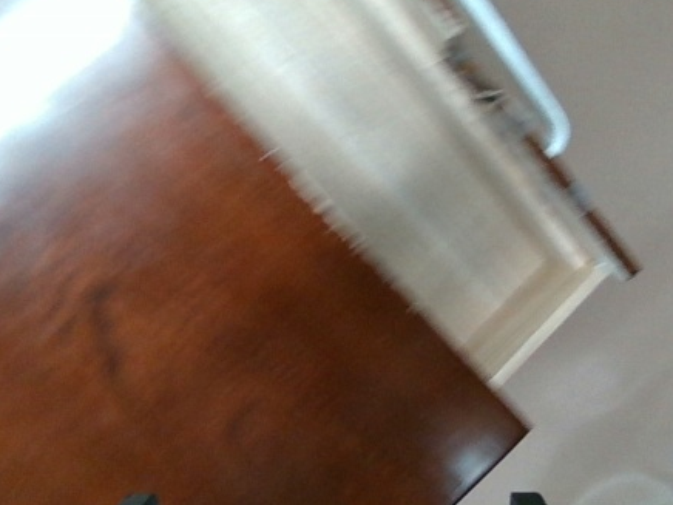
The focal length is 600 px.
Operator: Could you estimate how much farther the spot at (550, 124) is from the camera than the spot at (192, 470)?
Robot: ~74 millimetres.
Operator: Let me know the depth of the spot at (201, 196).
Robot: ~272 millimetres.
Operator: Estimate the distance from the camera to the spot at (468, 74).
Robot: ~353 millimetres.
